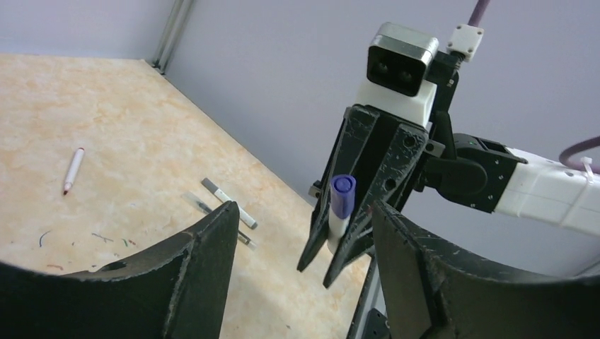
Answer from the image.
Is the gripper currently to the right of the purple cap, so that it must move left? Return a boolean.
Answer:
false
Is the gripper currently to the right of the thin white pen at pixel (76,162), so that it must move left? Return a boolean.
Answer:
true
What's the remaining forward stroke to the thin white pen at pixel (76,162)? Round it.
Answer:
19cm
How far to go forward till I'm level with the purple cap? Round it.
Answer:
1cm
